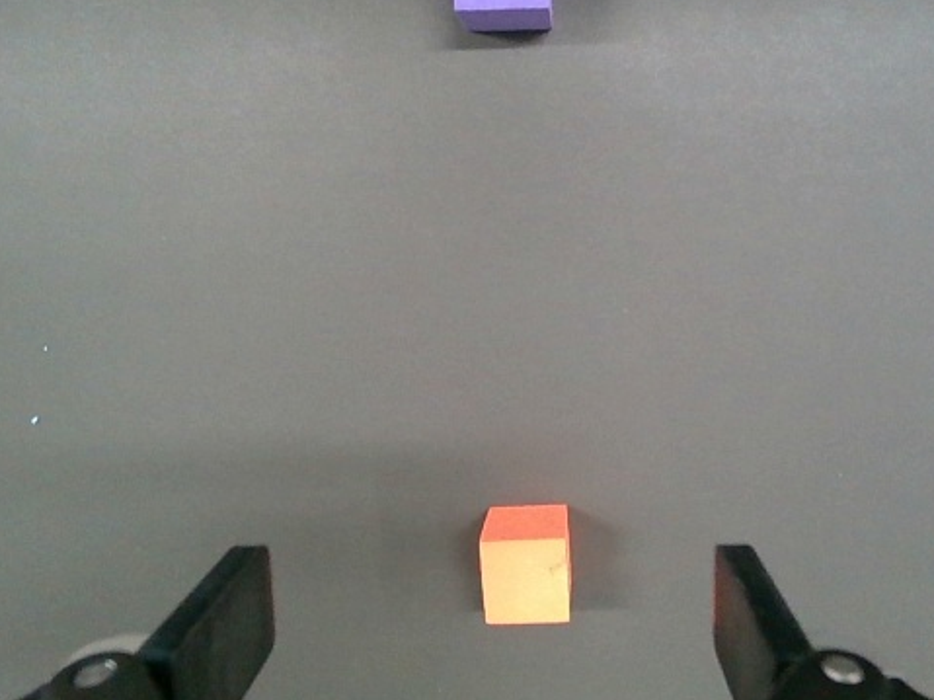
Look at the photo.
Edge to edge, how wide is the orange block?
Best guess: 6.4 cm.
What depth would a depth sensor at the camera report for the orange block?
That's 53.4 cm.
